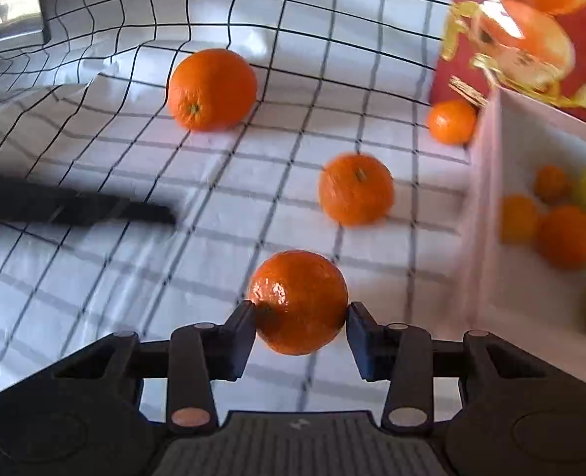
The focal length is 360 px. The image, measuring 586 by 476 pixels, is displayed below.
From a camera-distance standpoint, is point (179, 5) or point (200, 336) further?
point (179, 5)

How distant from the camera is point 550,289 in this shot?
19.9 centimetres

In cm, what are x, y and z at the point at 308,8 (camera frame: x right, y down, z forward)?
(1.4, -21.3, 29.5)

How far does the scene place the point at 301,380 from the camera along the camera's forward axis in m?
0.18

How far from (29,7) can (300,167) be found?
0.31 m

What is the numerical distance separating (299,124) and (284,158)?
4.4cm

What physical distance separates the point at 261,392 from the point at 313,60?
271 millimetres

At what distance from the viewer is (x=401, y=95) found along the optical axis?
320mm

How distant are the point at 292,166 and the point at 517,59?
0.20 m

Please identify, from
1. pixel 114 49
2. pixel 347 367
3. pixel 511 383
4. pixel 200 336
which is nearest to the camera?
pixel 511 383

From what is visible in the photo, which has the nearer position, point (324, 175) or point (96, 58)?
point (324, 175)

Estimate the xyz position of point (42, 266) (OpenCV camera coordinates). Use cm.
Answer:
(-17.7, 2.2, 21.6)

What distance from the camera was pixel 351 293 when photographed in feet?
0.68

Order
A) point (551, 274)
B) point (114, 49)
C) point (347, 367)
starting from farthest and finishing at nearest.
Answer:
point (114, 49) → point (551, 274) → point (347, 367)

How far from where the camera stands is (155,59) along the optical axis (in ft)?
1.01

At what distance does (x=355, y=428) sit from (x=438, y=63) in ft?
1.06

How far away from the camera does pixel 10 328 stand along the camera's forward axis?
0.611ft

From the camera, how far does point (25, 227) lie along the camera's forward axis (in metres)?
0.24

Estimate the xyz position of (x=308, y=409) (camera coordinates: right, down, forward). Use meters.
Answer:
(0.007, 0.085, 0.169)

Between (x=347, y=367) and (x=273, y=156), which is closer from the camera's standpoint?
(x=347, y=367)

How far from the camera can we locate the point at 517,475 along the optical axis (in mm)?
39

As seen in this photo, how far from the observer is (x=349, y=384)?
0.578ft

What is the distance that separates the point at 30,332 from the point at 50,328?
1.7 centimetres
